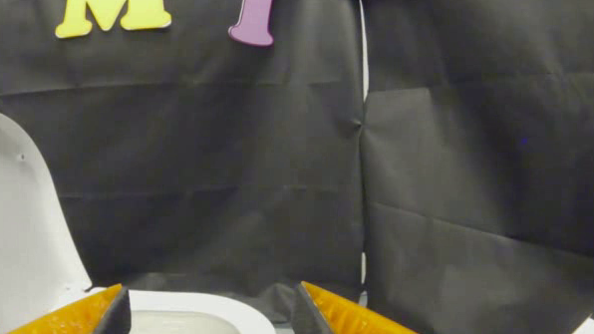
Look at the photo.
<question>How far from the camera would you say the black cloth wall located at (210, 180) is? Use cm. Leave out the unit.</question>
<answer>102.6</answer>
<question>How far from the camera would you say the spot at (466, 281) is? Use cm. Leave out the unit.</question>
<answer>62.1</answer>
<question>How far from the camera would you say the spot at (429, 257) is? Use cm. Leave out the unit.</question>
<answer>74.4</answer>
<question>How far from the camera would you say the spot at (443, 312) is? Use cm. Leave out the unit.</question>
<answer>66.3</answer>
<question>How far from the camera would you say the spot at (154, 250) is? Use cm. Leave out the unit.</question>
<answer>101.5</answer>
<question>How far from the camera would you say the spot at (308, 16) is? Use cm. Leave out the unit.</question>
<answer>94.8</answer>
